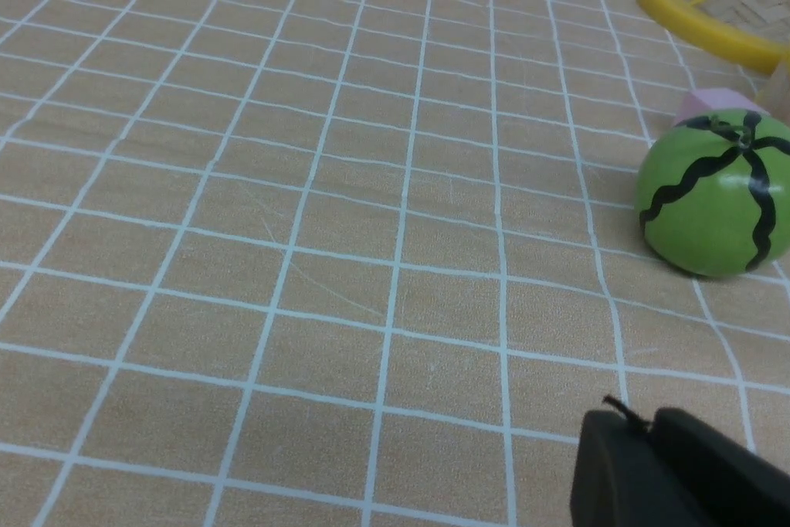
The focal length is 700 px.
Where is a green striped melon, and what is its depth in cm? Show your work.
Position in the image: (726, 192)
Edges: (700, 113), (752, 269)
Size in the image = √((752 - 700)² + (269 - 113)²) = 164 px
Physical size ≈ 7.5 cm
Distance = focal length × physical size / size in the image = 700 × 7.5 / 164 = 32.0 cm
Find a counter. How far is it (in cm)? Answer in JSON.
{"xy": [255, 270], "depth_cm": 30.3}
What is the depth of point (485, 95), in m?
0.450
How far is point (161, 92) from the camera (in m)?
0.395
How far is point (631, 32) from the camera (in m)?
0.559
